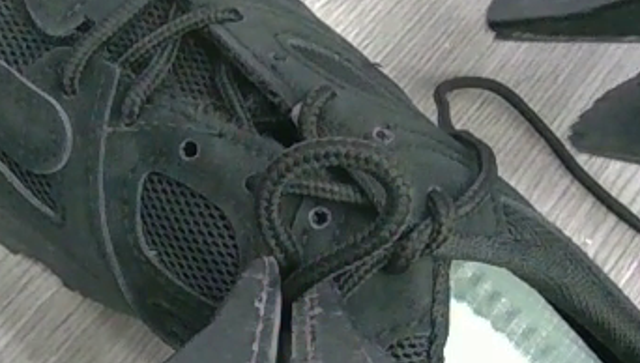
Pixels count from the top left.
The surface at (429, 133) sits 16 centimeters from the camera.
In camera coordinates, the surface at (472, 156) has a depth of 17 centimeters.
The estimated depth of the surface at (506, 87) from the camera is 29 centimeters.
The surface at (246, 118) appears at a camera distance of 17 centimeters.
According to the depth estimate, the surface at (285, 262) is 15 centimeters from the camera.
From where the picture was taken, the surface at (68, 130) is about 17 centimeters away.
